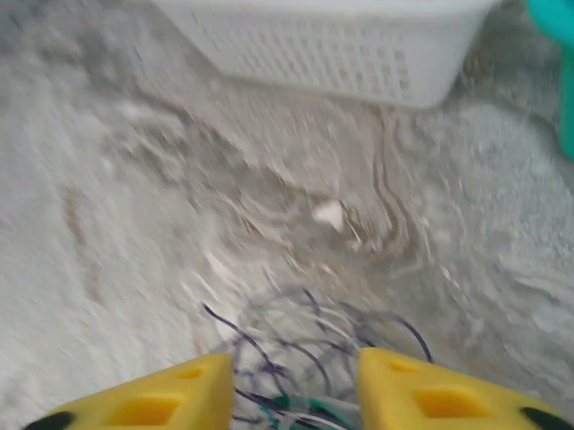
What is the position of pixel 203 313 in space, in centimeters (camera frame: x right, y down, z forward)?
(-5.1, 5.9, 23.6)

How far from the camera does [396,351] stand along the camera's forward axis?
0.644 feet

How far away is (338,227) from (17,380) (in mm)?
225

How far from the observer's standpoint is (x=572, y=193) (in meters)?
0.214

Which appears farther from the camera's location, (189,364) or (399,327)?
(399,327)

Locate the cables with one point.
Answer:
(305, 382)

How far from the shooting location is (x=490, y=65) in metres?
0.278

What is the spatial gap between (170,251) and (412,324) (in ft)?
0.533

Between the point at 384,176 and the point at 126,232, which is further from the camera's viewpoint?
the point at 126,232

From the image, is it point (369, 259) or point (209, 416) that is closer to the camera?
point (209, 416)

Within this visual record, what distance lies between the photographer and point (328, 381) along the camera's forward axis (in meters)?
0.198

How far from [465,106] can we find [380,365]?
0.236 metres

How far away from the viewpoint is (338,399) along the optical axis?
0.630ft

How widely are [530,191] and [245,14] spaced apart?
19.4 cm

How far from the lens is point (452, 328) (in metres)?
0.195

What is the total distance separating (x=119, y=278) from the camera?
0.266m

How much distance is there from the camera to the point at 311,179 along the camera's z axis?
0.267 meters

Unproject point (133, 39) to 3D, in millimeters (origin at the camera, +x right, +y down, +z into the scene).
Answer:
(-167, -192, 430)
